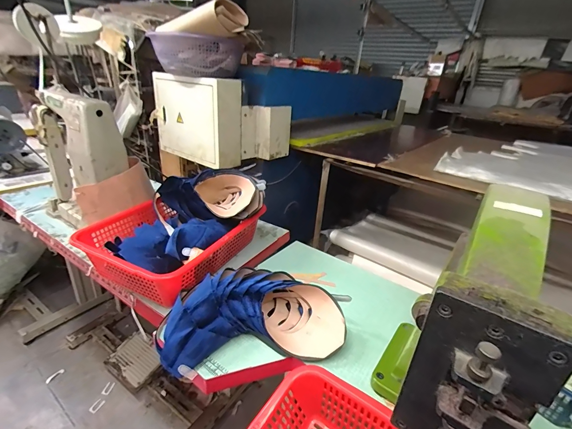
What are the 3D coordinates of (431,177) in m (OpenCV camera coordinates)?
(0.599, -0.152, 1.208)

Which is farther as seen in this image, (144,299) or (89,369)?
(89,369)

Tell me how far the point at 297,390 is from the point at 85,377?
1.154 m

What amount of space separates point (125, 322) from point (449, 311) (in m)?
1.616

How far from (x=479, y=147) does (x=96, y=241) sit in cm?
222.9

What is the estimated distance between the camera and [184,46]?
114.0 cm

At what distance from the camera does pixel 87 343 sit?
4.399 feet

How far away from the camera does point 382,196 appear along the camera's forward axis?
2093 millimetres

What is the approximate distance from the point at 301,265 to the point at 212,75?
887mm

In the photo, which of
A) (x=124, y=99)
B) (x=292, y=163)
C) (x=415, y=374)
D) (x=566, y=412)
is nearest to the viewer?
(x=415, y=374)

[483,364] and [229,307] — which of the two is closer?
[483,364]

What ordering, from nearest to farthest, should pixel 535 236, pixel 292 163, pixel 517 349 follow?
pixel 517 349 → pixel 535 236 → pixel 292 163

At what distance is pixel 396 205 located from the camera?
225.9 cm

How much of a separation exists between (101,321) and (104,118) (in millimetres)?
1120

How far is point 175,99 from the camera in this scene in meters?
1.327

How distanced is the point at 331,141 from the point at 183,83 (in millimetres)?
817

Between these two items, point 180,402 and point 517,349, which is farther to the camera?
point 180,402

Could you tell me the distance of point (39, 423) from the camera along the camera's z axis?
1075 mm

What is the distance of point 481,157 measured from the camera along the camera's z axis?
1447 mm

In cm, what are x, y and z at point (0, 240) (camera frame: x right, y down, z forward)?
(-125.5, 11.4, 129.4)

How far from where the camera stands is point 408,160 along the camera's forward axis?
132.7 centimetres

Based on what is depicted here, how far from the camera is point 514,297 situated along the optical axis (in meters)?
0.191

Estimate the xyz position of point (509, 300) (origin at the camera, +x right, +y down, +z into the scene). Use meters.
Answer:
(0.143, 0.055, 0.188)
